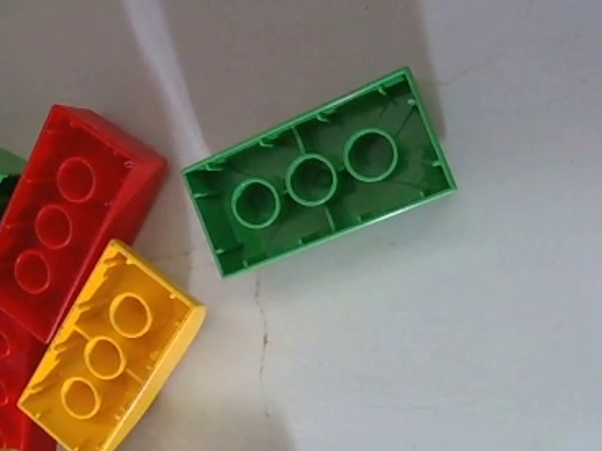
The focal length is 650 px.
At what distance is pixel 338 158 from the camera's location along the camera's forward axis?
16.6 cm

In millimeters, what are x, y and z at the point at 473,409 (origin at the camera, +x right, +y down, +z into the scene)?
(47, 51, 179)

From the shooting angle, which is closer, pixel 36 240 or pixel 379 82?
pixel 379 82

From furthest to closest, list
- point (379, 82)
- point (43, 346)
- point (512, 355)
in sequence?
point (43, 346)
point (512, 355)
point (379, 82)

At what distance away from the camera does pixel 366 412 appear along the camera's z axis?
18.7 cm

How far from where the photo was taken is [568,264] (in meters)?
0.170

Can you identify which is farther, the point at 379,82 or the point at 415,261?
the point at 415,261

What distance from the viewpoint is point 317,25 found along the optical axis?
182mm

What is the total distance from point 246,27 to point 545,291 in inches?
4.30

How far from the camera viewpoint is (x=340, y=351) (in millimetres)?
187

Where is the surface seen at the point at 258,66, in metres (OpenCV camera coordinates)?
(-0.012, -0.046, 0.187)

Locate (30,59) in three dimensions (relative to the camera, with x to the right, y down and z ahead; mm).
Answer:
(-88, -54, 205)

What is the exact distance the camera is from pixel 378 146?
0.162 metres

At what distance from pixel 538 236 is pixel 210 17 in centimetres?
11.0

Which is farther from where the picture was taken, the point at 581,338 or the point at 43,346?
the point at 43,346

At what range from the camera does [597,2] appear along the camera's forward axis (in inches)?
6.47

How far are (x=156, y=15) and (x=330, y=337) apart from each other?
109mm

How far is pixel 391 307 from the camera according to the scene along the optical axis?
18.3 cm

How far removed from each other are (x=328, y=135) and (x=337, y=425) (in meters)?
0.085

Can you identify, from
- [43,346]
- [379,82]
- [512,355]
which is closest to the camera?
[379,82]

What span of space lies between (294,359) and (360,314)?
25mm

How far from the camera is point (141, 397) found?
0.596 ft

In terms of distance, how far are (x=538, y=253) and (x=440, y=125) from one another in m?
0.042
